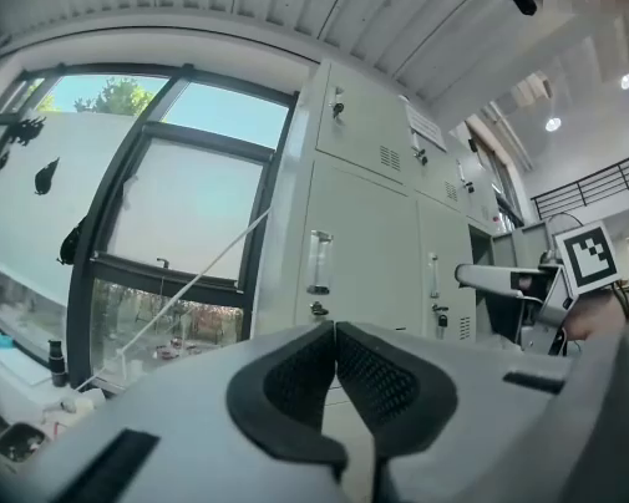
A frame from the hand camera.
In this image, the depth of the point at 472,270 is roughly 18 cm.
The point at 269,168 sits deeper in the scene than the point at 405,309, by 70 cm.
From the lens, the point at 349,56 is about 104 cm away.
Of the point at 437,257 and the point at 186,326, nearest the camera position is the point at 437,257.
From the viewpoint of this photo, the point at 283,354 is 8 cm away.
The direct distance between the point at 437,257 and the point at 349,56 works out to 171 cm.
